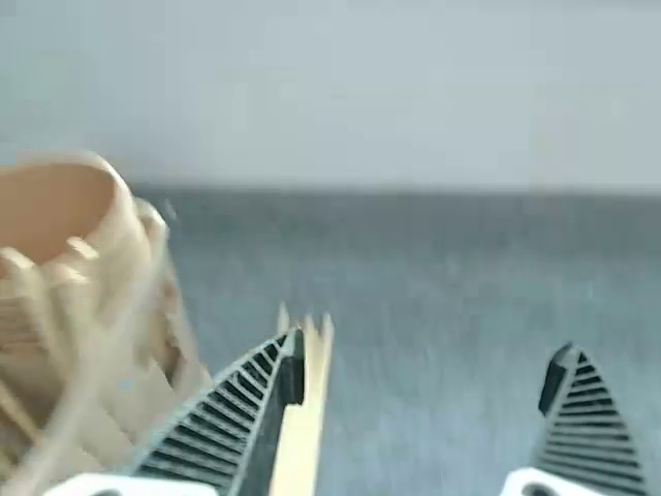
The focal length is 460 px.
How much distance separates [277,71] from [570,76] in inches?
11.46

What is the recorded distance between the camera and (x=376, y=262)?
0.441 metres

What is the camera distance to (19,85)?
500 millimetres

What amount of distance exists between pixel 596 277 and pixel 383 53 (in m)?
0.294

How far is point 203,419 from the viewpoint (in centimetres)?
9.0

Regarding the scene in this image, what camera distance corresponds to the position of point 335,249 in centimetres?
45.3

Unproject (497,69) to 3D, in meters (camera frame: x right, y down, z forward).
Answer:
(0.151, -0.176, 0.460)

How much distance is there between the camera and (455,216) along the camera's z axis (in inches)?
19.20

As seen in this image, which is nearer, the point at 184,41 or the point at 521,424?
the point at 521,424

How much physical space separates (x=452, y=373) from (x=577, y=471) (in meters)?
0.294

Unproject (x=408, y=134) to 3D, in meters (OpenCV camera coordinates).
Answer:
(0.072, -0.125, 0.511)

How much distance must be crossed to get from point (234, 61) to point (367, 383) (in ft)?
1.109

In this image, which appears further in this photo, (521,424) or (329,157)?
(329,157)

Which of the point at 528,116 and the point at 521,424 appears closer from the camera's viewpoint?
the point at 521,424

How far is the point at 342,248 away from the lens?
454 millimetres

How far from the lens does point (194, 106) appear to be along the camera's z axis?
1.659 feet

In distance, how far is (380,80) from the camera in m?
0.473

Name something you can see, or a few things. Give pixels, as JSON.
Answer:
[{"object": "loose chopsticks", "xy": [307, 408]}]
